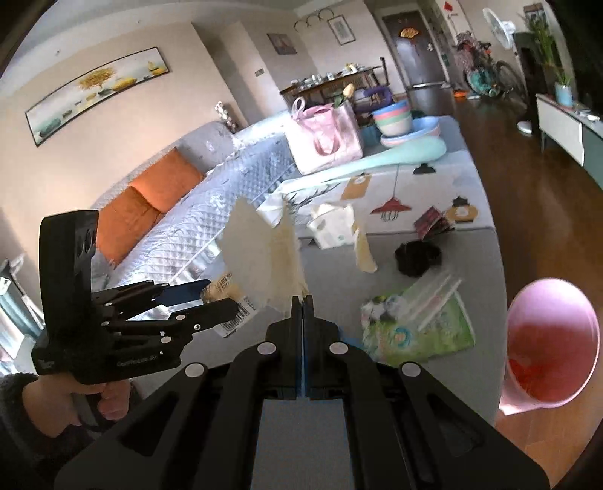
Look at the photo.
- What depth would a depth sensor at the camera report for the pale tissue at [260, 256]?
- Roughly 14.6 cm from the viewpoint.
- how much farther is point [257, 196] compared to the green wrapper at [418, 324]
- 118.4 cm more distance.
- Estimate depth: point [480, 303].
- Looks like 19.9 cm.
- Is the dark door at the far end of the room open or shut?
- Shut
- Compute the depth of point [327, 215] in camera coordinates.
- 34.8 cm from the camera.
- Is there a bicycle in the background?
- Yes, there is.
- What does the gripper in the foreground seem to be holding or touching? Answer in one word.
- Tissue
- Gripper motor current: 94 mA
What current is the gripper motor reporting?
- The gripper motor is reporting a current of 94 mA.
